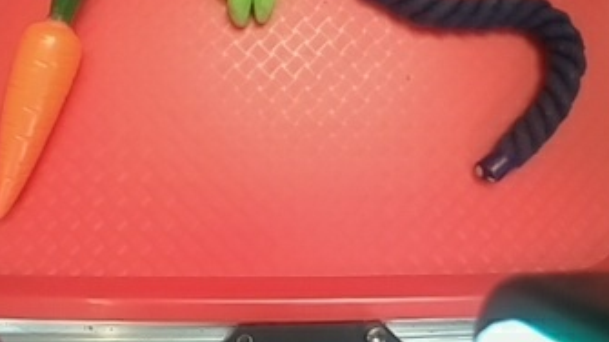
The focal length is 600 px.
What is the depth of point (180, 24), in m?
0.31
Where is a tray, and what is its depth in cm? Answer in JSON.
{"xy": [248, 271], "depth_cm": 29.9}
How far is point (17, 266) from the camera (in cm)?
29.7
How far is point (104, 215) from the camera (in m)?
0.30
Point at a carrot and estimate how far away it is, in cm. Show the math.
Position in the image: (37, 93)
Edge pixels: (9, 80), (65, 99)
Size in pixels = sqrt((65 - 9)**2 + (99 - 80)**2) = 59 px
Physical size ~ 2.9 cm
Depth = focal length * physical size / size in pixels = 600 * 2.9 / 59 = 29.5 cm
